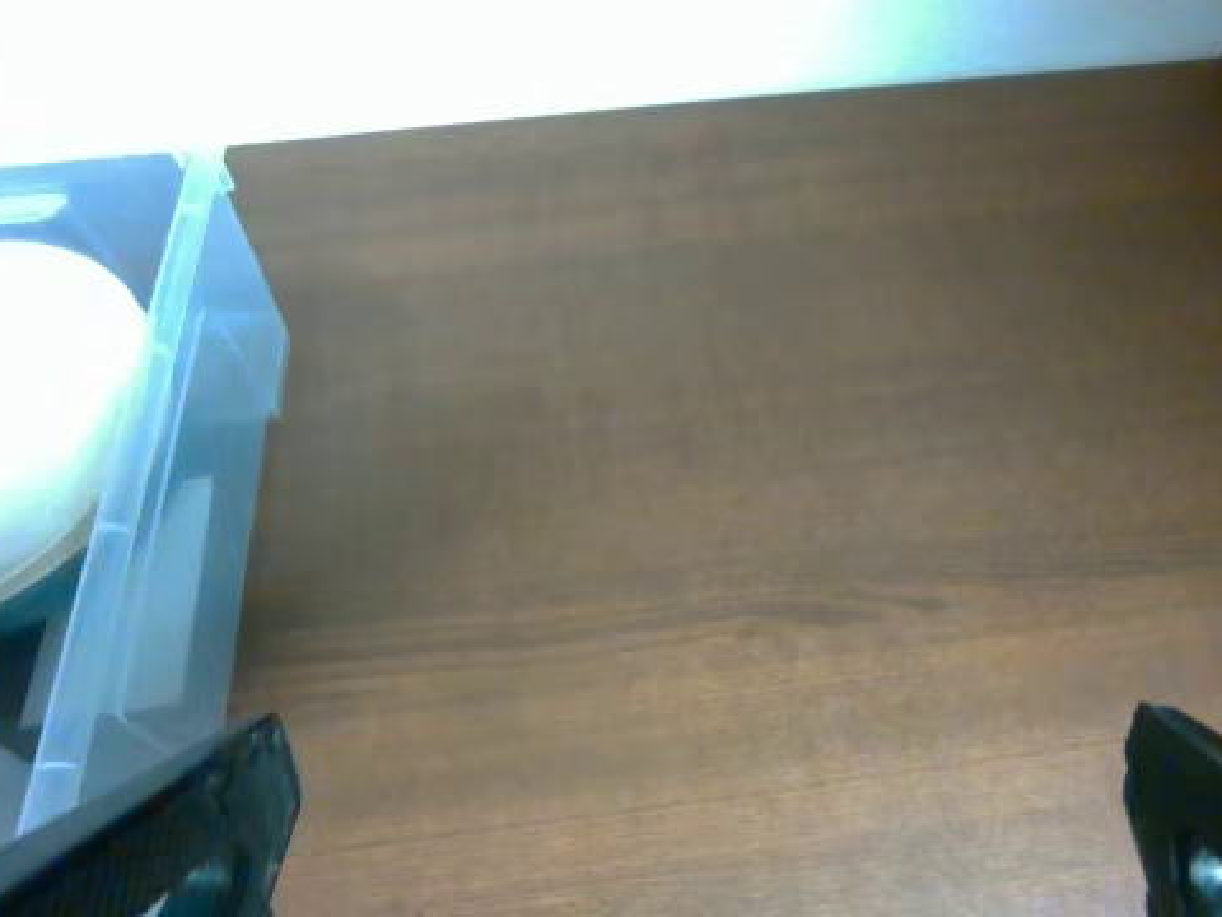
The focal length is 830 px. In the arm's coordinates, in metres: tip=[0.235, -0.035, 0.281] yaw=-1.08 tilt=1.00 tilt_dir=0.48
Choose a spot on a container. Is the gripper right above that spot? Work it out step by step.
Container: at (90, 691)
Going straight down, the gripper lands: below the image
Offset right in the image ≈ -0.189 m
Offset up in the image ≈ 0.054 m
Image right, in the arm's axes = (cos(yaw), sin(yaw)) = (cos(-1.08), sin(-1.08)) = (0.471, -0.882)
Image up, in the arm's axes = (-sin(yaw), cos(yaw)) = (0.882, 0.471)
Move = offset right × image right + offset up × image up = -0.189 × (0.471, -0.882) + 0.054 × (0.882, 0.471) = (-0.041, 0.192) m
New position = tip + move = (0.235, -0.035) + (-0.041, 0.192) = (0.194, 0.157) m
Distance to move = √((-0.041)² + 0.192²) = 0.196 m
Lined up (within 0.02 m)? 0.196 ≥ 0.02, so no
